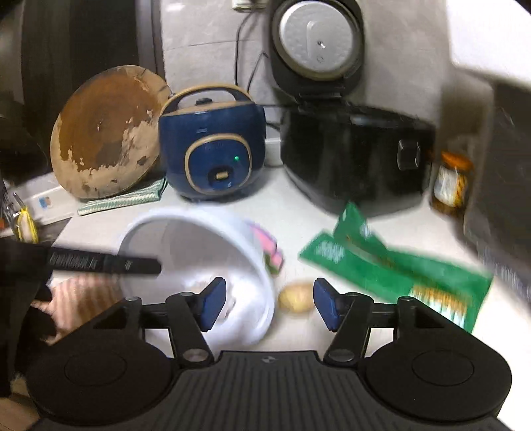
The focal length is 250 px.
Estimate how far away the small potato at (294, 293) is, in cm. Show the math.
True size ≈ 3.2 cm
Edge pixels: (294, 282), (296, 313)
Size in the image = sqrt((296 - 294)^2 + (313 - 282)^2) = 31 px
Distance from the camera = focal length * true size / size in the image = 250 * 3.2 / 31 = 25.8 cm
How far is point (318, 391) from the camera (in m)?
0.04
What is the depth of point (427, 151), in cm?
34.1
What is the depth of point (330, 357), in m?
0.06
